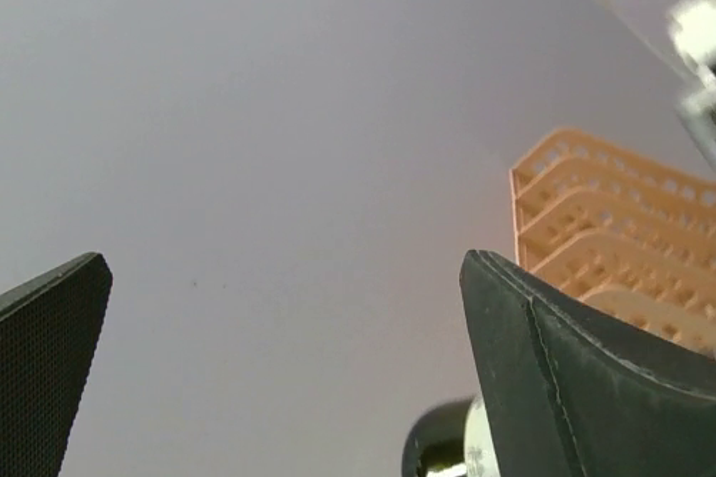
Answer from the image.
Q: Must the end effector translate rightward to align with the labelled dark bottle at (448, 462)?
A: yes
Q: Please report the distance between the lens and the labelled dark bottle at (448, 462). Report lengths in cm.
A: 26.5 cm
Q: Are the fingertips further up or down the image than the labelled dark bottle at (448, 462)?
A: up
